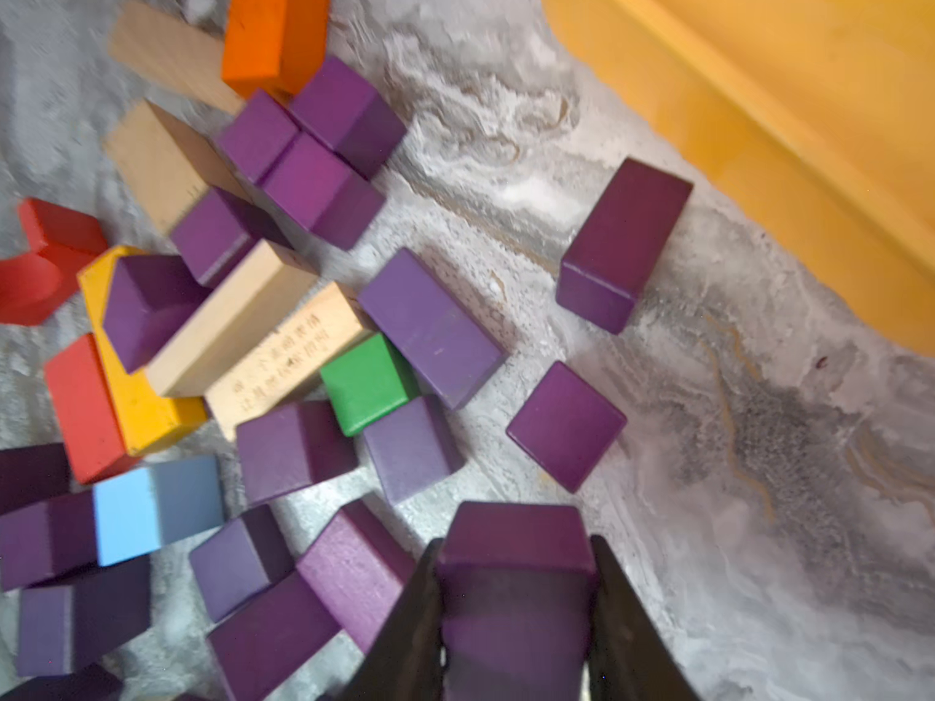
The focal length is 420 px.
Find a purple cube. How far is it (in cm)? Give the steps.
Location: (565, 426)
Endpoints: (528, 396), (602, 456)
Span in the image = √((602 - 528)² + (456 - 396)²) = 95 px
Physical span ≈ 2.9 cm
Depth = focal length × physical span / span in the image = 420 × 2.9 / 95 = 12.8 cm
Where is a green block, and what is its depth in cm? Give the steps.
Location: (369, 379)
Endpoints: (332, 404), (405, 360)
Span in the image = √((405 - 332)² + (404 - 360)²) = 85 px
Physical span ≈ 3.4 cm
Depth = focal length × physical span / span in the image = 420 × 3.4 / 85 = 16.8 cm
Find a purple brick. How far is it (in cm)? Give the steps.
Location: (610, 259)
Endpoints: (582, 316), (655, 168)
Span in the image = √((655 - 582)² + (316 - 168)²) = 165 px
Physical span ≈ 6.2 cm
Depth = focal length × physical span / span in the image = 420 × 6.2 / 165 = 15.8 cm
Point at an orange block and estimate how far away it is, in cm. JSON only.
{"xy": [278, 13], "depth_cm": 17.9}
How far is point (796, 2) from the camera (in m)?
0.162
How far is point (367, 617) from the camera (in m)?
0.156
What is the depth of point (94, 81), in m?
0.238
